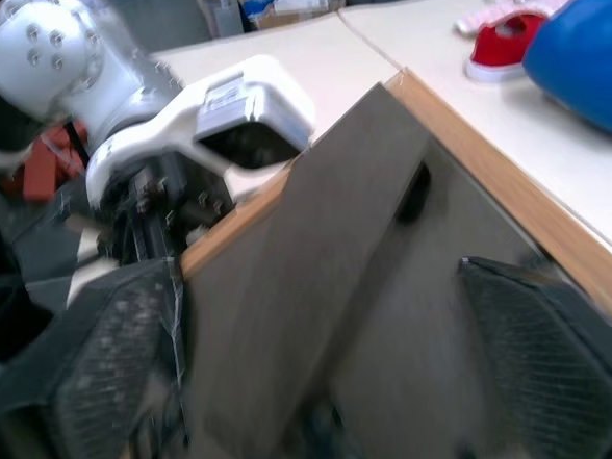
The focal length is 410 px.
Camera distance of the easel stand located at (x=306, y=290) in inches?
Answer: 4.7 in
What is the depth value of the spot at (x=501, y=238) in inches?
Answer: 4.1 in
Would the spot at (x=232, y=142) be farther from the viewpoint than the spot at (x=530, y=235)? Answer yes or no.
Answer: yes
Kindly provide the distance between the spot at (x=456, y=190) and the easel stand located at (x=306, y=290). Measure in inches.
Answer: 1.9 in
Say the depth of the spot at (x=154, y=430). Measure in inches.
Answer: 5.1 in
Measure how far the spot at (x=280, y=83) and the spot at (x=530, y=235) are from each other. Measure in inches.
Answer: 4.3 in
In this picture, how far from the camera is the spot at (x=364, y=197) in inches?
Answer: 4.5 in
